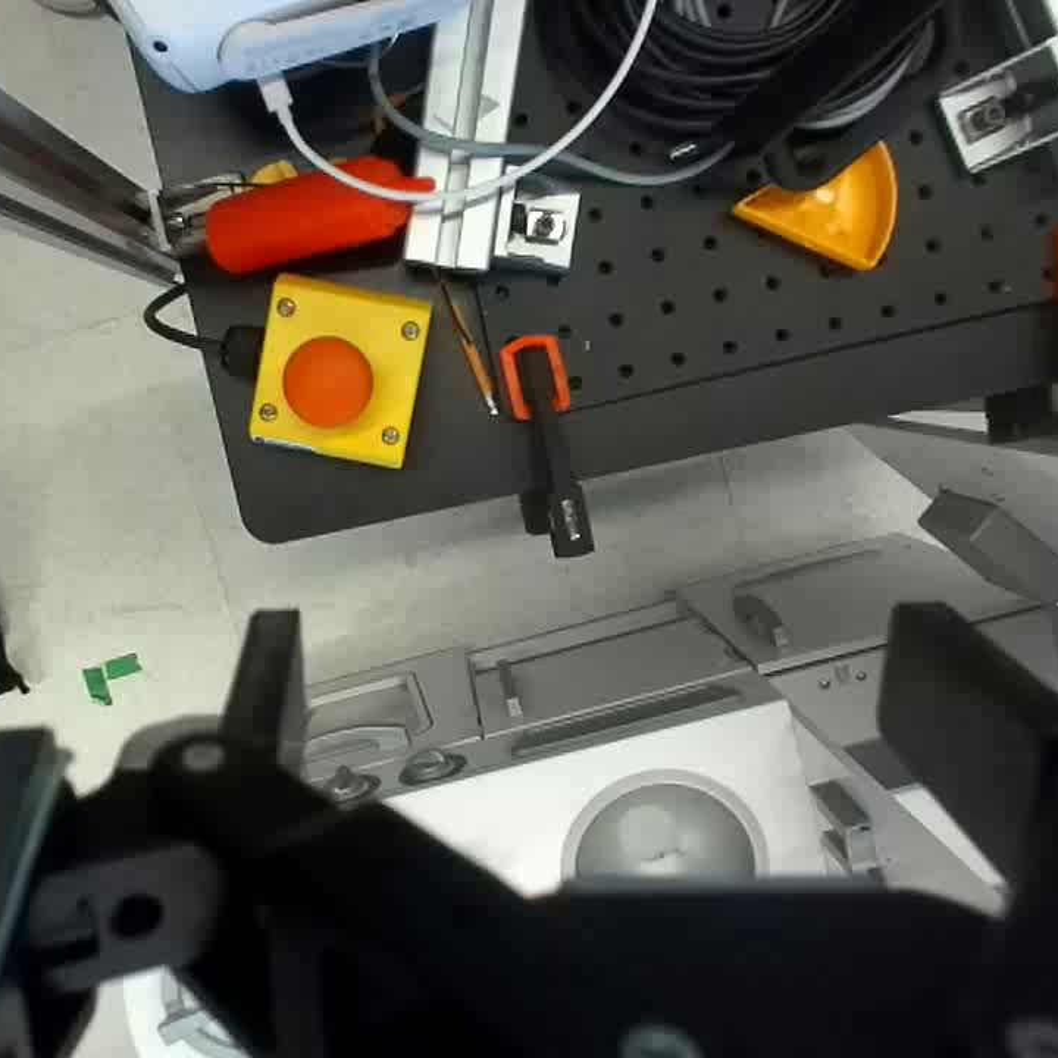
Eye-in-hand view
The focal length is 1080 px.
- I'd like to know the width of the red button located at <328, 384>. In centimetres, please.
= 3.9
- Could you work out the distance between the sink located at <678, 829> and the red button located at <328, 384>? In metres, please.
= 0.565
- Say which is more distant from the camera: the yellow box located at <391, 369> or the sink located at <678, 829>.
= sink
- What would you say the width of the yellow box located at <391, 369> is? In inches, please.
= 2.9
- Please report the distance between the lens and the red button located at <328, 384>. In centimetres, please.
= 46.4
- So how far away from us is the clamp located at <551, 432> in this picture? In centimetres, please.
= 51.7
